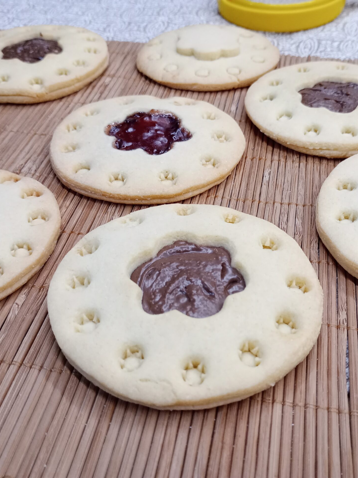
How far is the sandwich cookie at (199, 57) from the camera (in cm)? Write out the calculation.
Edge pixels: (137, 57), (279, 57)
True size ~ 8.1 cm
Size in the image = 279 - 137 = 142 px
Focal length ~ 510 px
Distance from the camera = focal length * true size / size in the image = 510 * 8.1 / 142 = 29.1 cm
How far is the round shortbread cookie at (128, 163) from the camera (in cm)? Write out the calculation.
Edge pixels: (49, 150), (245, 149)
True size ~ 8.5 cm
Size in the image = sqrt((245 - 49)**2 + (150 - 149)**2) = 196 px
Distance from the camera = focal length * true size / size in the image = 510 * 8.5 / 196 = 22.1 cm
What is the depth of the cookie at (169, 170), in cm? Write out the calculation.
Edge pixels: (49, 148), (245, 148)
True size ~ 8.5 cm
Size in the image = 245 - 49 = 196 px
Distance from the camera = focal length * true size / size in the image = 510 * 8.5 / 196 = 22.1 cm
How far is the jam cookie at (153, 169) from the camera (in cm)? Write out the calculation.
Edge pixels: (49, 149), (244, 149)
True size ~ 8.5 cm
Size in the image = 244 - 49 = 195 px
Distance from the camera = focal length * true size / size in the image = 510 * 8.5 / 195 = 22.2 cm
